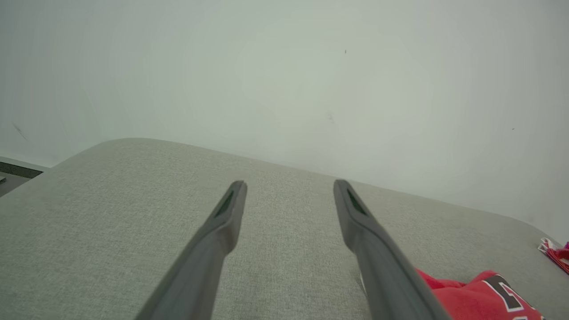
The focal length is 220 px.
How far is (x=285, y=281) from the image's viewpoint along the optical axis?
204 millimetres

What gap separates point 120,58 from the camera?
1.738 feet

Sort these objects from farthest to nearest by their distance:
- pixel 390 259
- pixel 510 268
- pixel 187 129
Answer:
pixel 187 129
pixel 510 268
pixel 390 259

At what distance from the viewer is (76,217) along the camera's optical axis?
0.728 feet

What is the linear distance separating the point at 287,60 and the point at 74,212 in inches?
18.97

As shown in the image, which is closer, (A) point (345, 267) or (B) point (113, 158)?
(A) point (345, 267)

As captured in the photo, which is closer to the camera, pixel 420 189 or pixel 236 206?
pixel 236 206

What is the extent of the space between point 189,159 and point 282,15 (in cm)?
38.0

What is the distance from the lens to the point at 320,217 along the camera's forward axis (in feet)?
0.977

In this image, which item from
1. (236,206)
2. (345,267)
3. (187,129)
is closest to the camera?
(236,206)

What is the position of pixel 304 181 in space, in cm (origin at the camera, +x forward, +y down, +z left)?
(38.5, 5.0, -3.8)

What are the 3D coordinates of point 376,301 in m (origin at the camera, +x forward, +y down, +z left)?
(0.060, 0.042, -0.026)

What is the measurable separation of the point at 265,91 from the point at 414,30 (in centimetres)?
38.5

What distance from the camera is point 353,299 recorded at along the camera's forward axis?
200 mm

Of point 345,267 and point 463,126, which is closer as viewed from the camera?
point 345,267

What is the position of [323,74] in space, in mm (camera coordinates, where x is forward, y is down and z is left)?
(547, -196, -103)

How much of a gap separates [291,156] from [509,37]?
0.629 meters

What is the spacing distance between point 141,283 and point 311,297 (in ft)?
0.482

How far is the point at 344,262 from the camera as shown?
0.236 meters

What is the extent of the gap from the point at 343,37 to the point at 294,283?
1.702ft

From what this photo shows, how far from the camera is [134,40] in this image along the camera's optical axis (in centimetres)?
51.3

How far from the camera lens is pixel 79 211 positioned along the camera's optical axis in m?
0.230

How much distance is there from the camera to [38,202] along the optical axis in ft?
0.763
